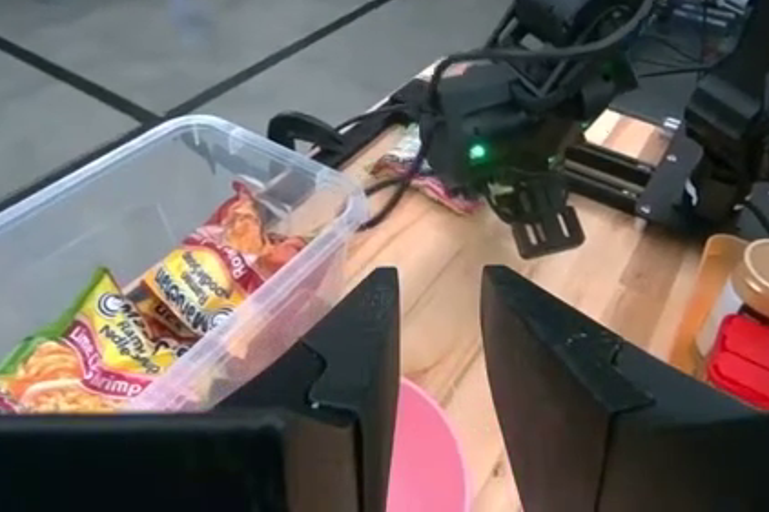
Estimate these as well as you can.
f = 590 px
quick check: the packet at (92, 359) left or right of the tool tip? left
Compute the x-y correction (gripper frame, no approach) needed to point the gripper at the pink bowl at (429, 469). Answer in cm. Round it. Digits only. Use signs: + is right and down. (1, 23)
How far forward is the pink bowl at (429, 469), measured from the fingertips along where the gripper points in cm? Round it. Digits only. 18
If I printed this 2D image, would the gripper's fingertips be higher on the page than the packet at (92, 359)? yes
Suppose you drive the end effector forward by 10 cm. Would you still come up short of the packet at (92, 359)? yes
